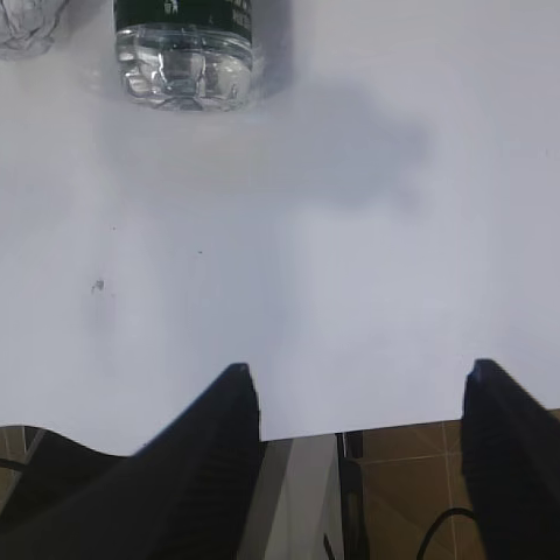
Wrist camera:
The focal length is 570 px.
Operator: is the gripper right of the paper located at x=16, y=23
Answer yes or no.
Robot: Yes.
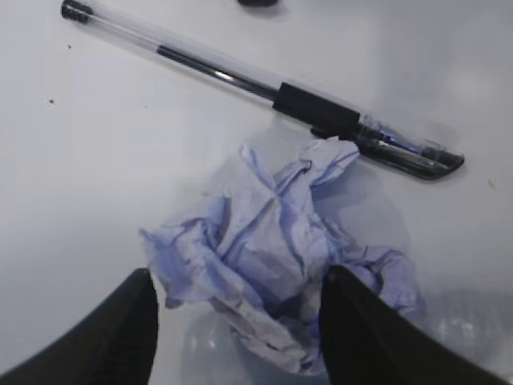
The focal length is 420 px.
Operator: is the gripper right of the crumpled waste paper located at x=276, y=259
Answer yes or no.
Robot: No.
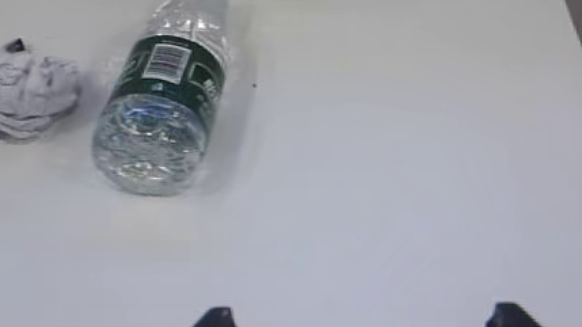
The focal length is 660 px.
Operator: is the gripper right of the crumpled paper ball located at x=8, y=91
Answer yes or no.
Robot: Yes.
